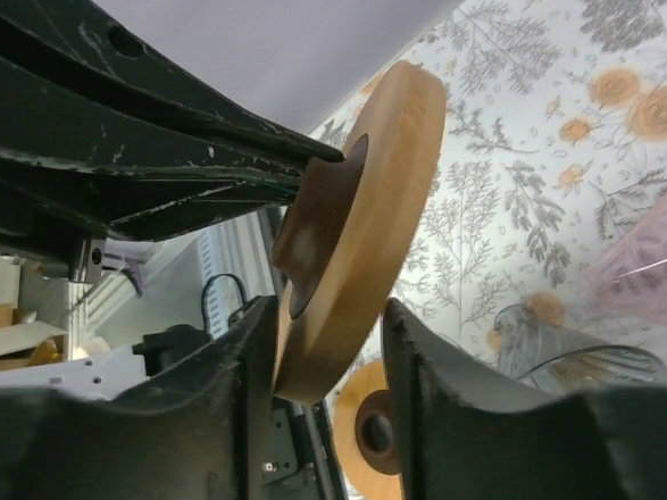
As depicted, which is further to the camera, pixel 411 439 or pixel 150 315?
pixel 150 315

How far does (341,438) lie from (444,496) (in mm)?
365

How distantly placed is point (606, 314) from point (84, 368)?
0.398 metres

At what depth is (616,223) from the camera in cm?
31.0

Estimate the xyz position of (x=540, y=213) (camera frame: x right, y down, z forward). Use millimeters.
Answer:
(162, -29, 347)

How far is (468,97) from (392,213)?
357 millimetres

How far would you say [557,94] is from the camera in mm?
359

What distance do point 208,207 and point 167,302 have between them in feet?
1.835

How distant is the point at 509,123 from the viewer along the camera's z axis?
38.1cm

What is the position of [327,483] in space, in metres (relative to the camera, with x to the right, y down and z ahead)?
(-0.005, 0.224, 0.423)

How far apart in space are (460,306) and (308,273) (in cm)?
27.1

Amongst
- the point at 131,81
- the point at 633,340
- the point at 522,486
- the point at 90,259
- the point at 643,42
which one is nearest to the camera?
the point at 522,486

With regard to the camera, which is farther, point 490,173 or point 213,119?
point 490,173

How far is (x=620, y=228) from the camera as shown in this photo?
30.8 cm

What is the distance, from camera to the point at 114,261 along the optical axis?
0.723 m

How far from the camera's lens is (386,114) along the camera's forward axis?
0.119 meters

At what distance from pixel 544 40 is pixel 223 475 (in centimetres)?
42.2

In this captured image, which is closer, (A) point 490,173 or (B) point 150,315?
(A) point 490,173

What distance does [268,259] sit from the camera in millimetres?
547

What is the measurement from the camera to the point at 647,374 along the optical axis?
27.9cm

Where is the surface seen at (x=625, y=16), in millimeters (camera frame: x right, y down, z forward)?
(223, -178, 337)

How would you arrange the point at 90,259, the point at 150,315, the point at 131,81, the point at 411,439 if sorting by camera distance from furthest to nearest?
the point at 150,315 > the point at 90,259 > the point at 131,81 > the point at 411,439

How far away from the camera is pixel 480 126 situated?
0.398m
